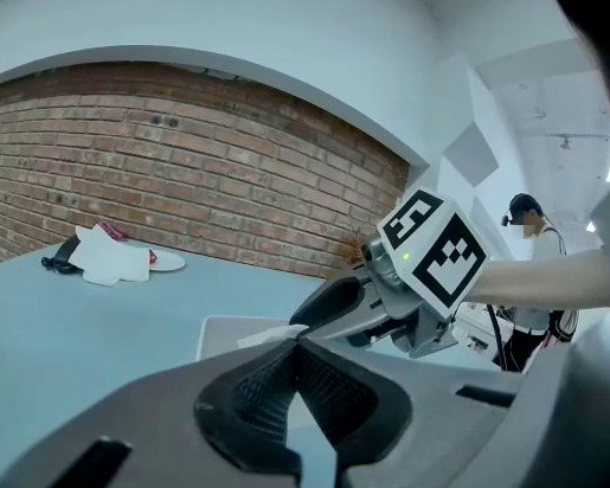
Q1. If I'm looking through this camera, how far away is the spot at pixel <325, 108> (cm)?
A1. Roughly 60.3 cm.

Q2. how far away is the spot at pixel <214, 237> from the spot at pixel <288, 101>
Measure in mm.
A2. About 601 mm, straight-line.

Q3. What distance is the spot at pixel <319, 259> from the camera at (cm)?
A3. 76.7 cm from the camera.

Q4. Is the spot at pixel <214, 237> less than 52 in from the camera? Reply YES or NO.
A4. YES.

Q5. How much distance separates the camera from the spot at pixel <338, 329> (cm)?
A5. Roughly 14.6 cm.

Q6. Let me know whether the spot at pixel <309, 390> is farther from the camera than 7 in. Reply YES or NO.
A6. NO.

